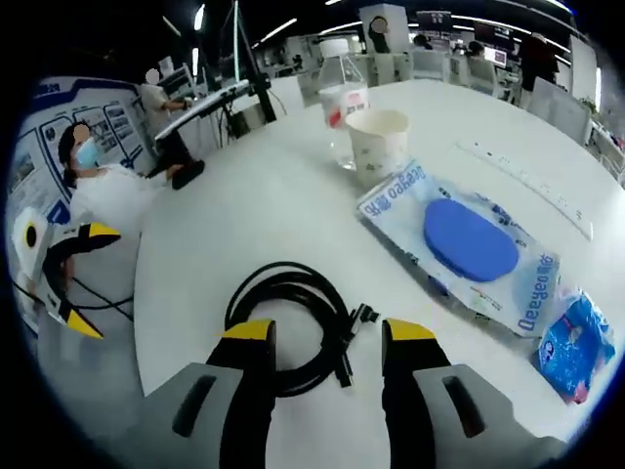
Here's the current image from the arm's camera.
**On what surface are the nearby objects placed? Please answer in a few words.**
A white tabletop.

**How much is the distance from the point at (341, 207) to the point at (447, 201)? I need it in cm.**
Estimated: 11.9 cm.

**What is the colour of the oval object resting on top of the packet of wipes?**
The oval object is blue.

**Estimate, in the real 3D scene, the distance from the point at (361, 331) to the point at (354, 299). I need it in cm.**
Somewhere around 2.8 cm.

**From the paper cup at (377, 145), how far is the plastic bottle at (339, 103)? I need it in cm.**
Around 7.5 cm.

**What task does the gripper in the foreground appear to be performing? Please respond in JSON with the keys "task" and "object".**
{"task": "reaching towards an object, apparently to grasp it", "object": "coiled black cable"}

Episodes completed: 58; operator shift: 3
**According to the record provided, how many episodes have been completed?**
The record states that 58 episodes have been completed.

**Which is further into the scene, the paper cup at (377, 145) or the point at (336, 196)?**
That's the point at (336, 196).

